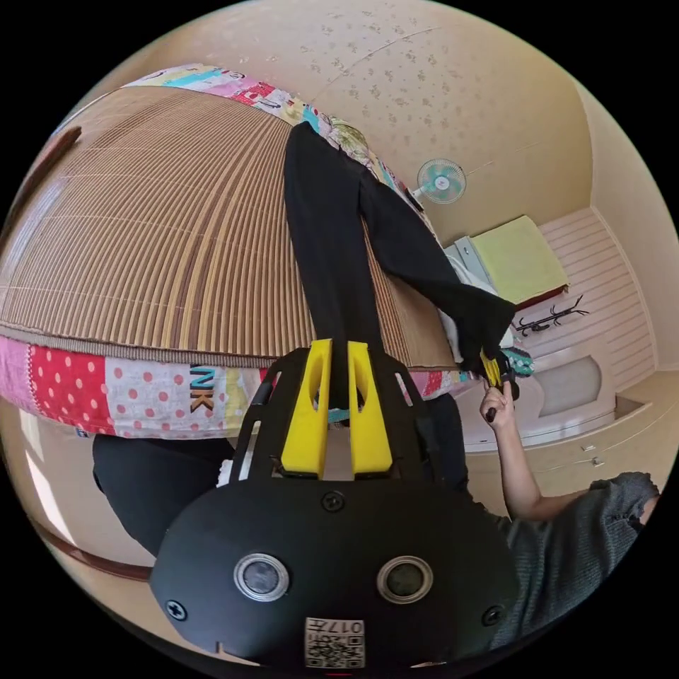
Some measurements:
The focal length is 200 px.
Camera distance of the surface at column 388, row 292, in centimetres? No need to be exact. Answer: 46 centimetres from the camera.
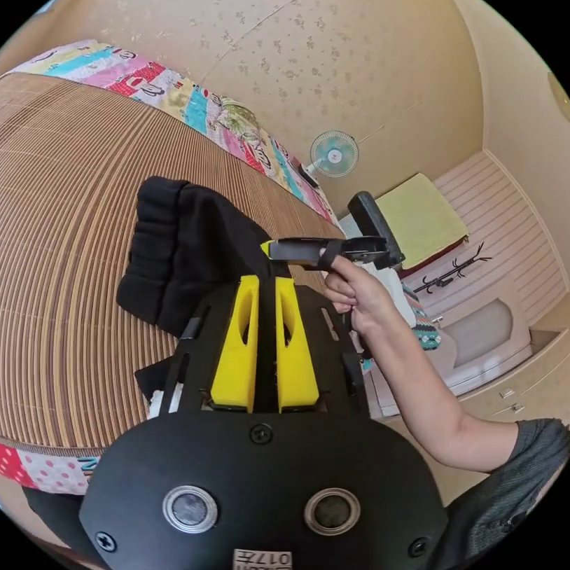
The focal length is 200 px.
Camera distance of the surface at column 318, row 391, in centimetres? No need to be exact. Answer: 6 centimetres from the camera.
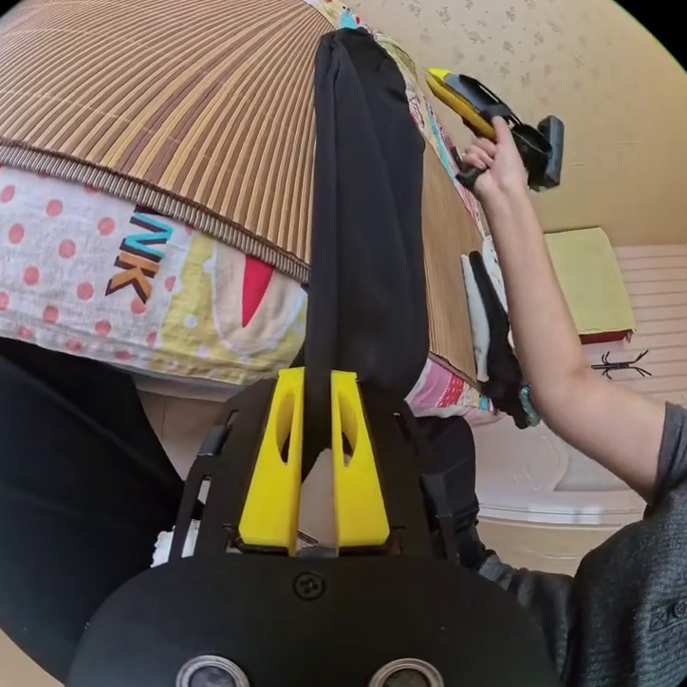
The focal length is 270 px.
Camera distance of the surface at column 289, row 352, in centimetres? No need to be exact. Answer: 22 centimetres from the camera.
